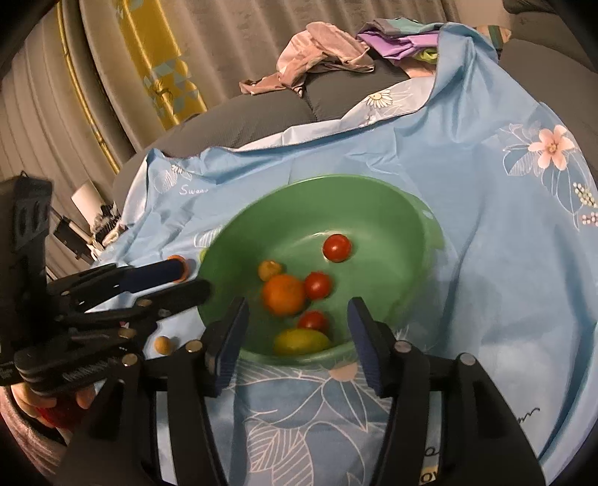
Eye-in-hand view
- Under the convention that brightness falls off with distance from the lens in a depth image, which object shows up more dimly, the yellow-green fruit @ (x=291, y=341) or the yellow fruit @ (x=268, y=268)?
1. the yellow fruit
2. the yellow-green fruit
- 1
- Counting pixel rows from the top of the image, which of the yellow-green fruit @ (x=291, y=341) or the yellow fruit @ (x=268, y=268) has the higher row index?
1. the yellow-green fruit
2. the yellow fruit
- 1
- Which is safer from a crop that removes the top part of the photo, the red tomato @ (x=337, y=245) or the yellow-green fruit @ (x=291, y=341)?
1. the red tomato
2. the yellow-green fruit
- 2
